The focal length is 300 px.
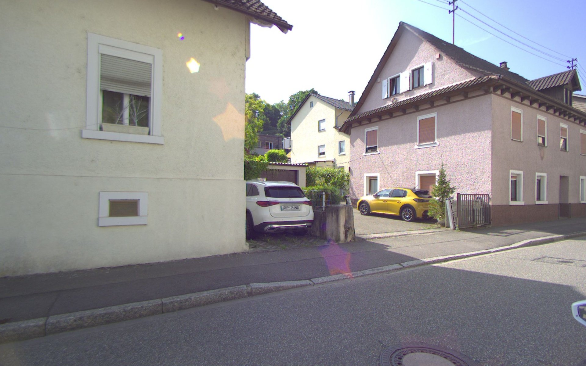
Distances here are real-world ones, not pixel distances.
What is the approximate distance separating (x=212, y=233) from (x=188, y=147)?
1833 millimetres

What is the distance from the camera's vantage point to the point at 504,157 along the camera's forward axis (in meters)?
12.9

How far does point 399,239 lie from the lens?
871cm

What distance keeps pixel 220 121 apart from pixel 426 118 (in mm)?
11528

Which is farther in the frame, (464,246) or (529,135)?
(529,135)

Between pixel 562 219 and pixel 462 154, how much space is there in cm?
616

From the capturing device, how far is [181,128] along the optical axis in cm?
627

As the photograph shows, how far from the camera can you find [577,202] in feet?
57.7

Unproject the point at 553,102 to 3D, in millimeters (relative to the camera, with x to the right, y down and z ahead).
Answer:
(12621, -3879, 14675)

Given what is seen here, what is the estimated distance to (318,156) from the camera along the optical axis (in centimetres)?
3299

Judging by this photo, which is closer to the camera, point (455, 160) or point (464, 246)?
point (464, 246)

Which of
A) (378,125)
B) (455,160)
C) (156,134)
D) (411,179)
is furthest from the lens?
(378,125)

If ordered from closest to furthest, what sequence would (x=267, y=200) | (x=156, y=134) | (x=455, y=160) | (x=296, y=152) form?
(x=156, y=134)
(x=267, y=200)
(x=455, y=160)
(x=296, y=152)

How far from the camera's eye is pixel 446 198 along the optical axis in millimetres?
13740

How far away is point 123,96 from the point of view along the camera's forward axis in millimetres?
5786

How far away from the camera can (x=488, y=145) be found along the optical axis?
40.3 feet

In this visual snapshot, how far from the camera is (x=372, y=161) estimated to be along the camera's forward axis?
1754 centimetres

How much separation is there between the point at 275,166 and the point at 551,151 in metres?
14.3

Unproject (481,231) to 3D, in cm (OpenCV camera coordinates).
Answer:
(651, 154, 1053)

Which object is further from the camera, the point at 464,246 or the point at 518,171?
the point at 518,171

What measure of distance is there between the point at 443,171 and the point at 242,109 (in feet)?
29.4

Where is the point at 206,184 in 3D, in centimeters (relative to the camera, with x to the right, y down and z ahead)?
(-192, -1, 647)

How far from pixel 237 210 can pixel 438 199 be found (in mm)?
8865
